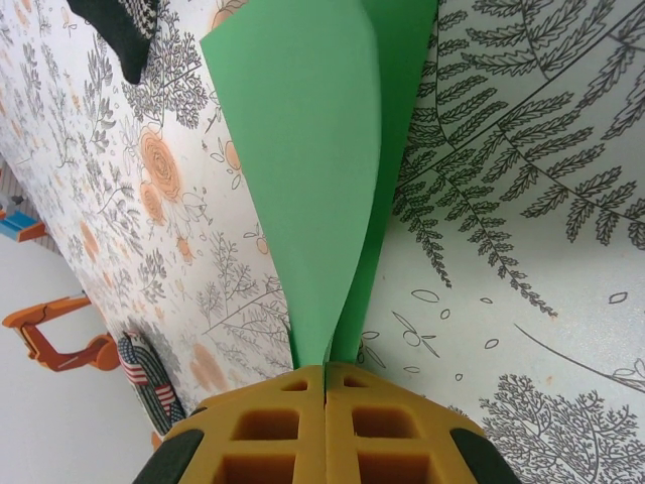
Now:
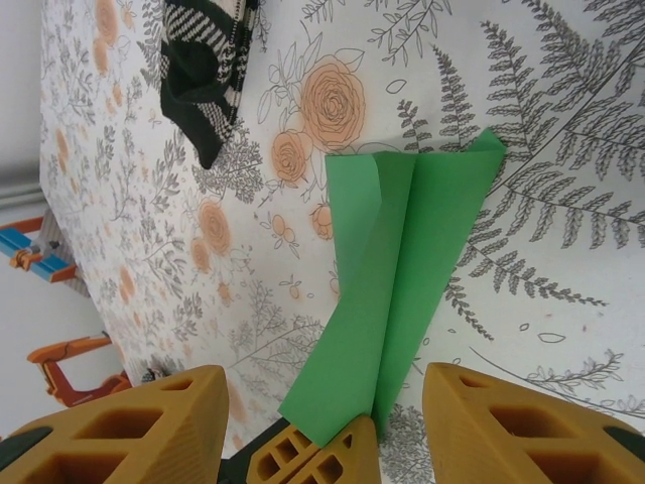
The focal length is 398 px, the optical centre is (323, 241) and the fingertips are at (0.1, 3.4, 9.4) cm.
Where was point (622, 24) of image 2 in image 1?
out of view
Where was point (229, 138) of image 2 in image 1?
[155, 33]
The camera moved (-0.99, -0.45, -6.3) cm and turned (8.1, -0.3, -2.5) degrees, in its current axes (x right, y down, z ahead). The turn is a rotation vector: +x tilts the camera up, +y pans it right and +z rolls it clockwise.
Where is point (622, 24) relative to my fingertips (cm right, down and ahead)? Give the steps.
Same point in image 1: out of view, so can't triangulate
Depth by eye: about 10.3 cm
Right of the camera = (x - centre x) * depth / focal length = (622 - 323) * 10.3 / 398 = 7.7 cm
Down from the camera = (y - centre y) * depth / focal length = (24 - 241) * 10.3 / 398 = -5.6 cm
Offset = (right, down, depth) - fingertips = (7.7, -5.6, 10.3) - (0.1, 3.4, 9.4) = (7.6, -9.0, 0.9) cm
Between the fingers? no
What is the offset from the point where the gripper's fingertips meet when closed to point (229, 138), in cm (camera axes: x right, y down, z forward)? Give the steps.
Same point in image 1: (155, 33)
Lens distortion: small
Without the rotation = (155, 33) rotated by (-8.1, 0.3, 2.5) degrees = (175, 94)
Disparity in x = 175 - 229 = -54 px
Pixels from centre = 175 - 323 = -148 px
Depth = (focal length * move right - pixels from centre * move ahead) / disparity = (398 * (-0.99) - (-148) * (-6.3)) / (-54) = (-394.02 - 932.4) / (-54) = -1326.42 / (-54) = 24.6 cm
Right of the camera = (x - centre x) * depth / focal length = (229 - 323) * 24.6 / 398 = -5.8 cm
Down from the camera = (y - centre y) * depth / focal length = (138 - 241) * 24.6 / 398 = -6.4 cm
Offset = (right, down, depth) - fingertips = (-5.8, -6.4, 24.6) - (0.1, 3.4, 9.4) = (-5.9, -9.8, 15.2) cm
Between the fingers? no
